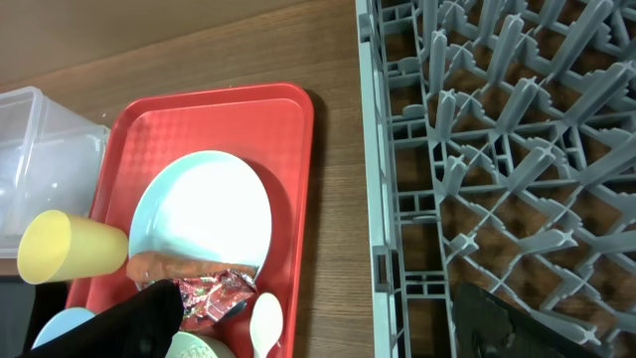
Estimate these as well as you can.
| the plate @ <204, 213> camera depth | 38 cm |
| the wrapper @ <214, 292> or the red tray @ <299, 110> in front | the wrapper |
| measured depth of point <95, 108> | 50 cm |
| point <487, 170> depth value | 28 cm |
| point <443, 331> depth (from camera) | 27 cm |
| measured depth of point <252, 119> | 39 cm |
